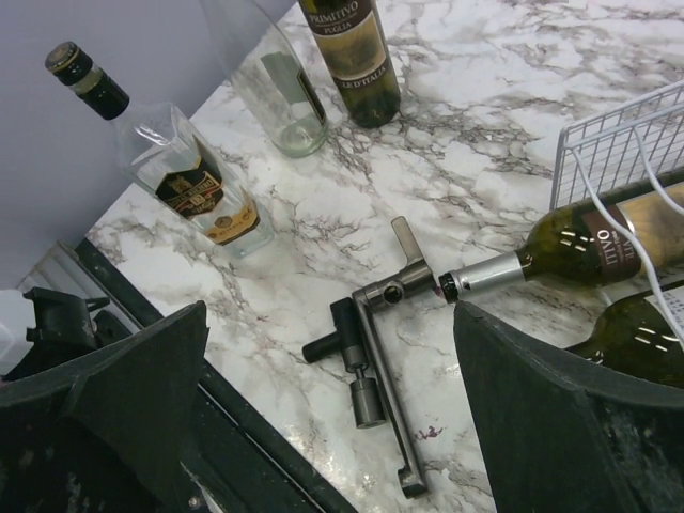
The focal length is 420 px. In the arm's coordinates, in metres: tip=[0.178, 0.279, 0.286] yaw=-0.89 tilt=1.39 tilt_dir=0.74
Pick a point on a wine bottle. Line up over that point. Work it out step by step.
Wine bottle: at (345, 27)
Where the gripper would land: (437, 422)
Offset right in the image ≈ -0.027 m
Offset up in the image ≈ 0.353 m
Image right, in the arm's axes = (cos(yaw), sin(yaw)) = (cos(-0.89), sin(-0.89)) = (0.629, -0.777)
Image up, in the arm's axes = (-sin(yaw), cos(yaw)) = (0.777, 0.629)
Move = offset right × image right + offset up × image up = -0.027 × (0.629, -0.777) + 0.353 × (0.777, 0.629) = (0.257, 0.243) m
New position = tip + move = (0.178, 0.279) + (0.257, 0.243) = (0.435, 0.522) m
Distance to move = √(0.257² + 0.243²) = 0.354 m
Lined up already (within 0.02 m)? 0.354 ≥ 0.02, so no
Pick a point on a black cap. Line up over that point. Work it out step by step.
Black cap: at (67, 61)
Where the gripper would land: (437, 422)
Offset right in the image ≈ -0.202 m
Offset up in the image ≈ 0.220 m
Image right, in the arm's axes = (cos(yaw), sin(yaw)) = (cos(-0.89), sin(-0.89)) = (0.629, -0.777)
Image up, in the arm's axes = (-sin(yaw), cos(yaw)) = (0.777, 0.629)
Move = offset right × image right + offset up × image up = -0.202 × (0.629, -0.777) + 0.220 × (0.777, 0.629) = (0.044, 0.295) m
New position = tip + move = (0.178, 0.279) + (0.044, 0.295) = (0.222, 0.574) m
Distance to move = √(0.044² + 0.295²) = 0.298 m
Lined up already (within 0.02 m)? 0.298 ≥ 0.02, so no
